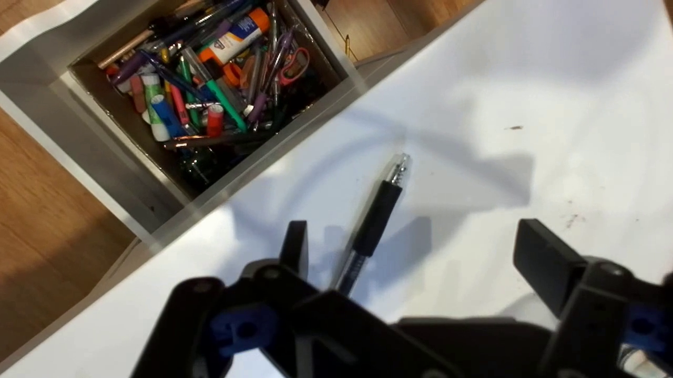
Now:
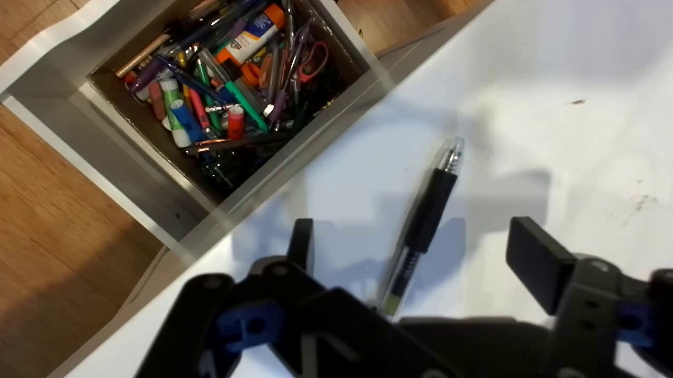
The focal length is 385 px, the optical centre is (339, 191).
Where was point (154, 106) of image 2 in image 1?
[134, 99]
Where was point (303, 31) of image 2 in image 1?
[286, 36]
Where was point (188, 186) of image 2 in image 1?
[164, 179]
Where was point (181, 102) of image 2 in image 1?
[161, 97]
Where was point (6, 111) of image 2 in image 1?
out of view
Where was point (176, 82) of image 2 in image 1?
[158, 77]
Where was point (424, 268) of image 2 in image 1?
[370, 270]
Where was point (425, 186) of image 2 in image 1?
[373, 196]
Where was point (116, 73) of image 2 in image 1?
[98, 65]
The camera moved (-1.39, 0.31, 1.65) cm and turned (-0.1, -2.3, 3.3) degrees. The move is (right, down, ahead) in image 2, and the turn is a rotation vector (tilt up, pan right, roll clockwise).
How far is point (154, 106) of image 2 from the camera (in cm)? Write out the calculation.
Same point in image 1: (134, 99)
Lens distortion: small
With the camera's turn undone = (134, 99) rotated by (0.1, 2.3, -3.3) degrees = (149, 111)
Disparity in x = 149 - 154 = -5 px, too small to triangulate
Depth ~ 46.0 cm
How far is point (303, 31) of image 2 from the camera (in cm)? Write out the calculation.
Same point in image 1: (286, 36)
Lens distortion: small
With the camera's turn undone = (286, 36) rotated by (0.1, 2.3, -3.3) degrees = (293, 39)
Disparity in x = 293 - 303 = -10 px
Pixels from centre = 293 - 339 = -46 px
Depth = (focal length * move right - pixels from centre * move ahead) / disparity = (385 * (-1.39) - (-46) * 1.65) / (-10) = (-535.15 - (-75.9)) / (-10) = -459.25 / (-10) = 45.9 cm
